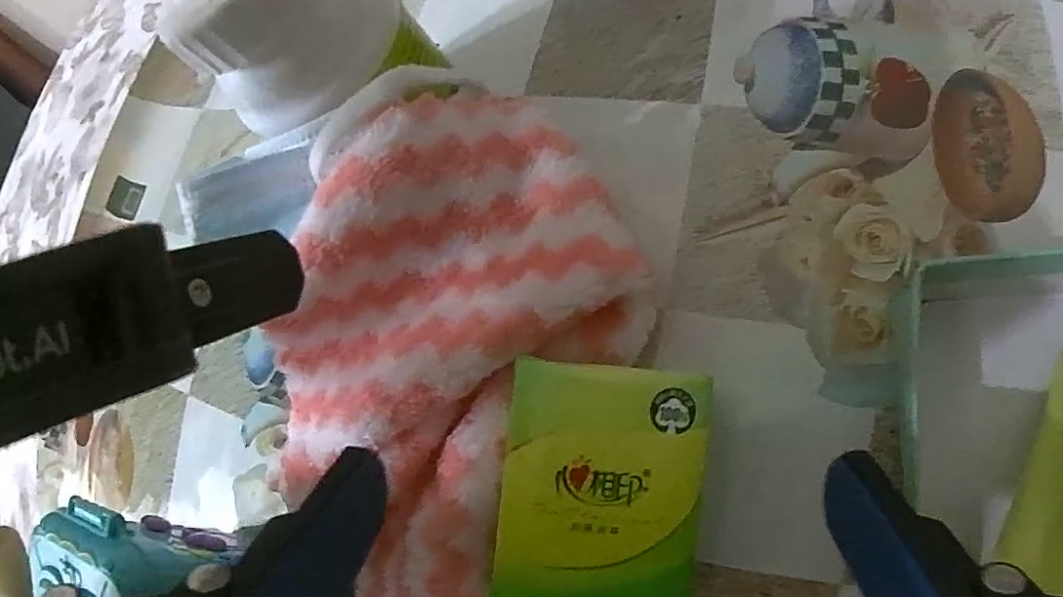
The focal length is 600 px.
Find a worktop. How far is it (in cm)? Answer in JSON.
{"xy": [786, 57], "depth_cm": 17.5}
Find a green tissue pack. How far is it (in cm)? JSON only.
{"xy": [602, 496], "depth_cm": 12.7}
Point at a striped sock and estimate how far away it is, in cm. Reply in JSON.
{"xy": [444, 261], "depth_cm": 14.8}
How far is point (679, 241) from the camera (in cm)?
16.8
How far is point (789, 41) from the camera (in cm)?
17.6
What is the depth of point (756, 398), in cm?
15.0
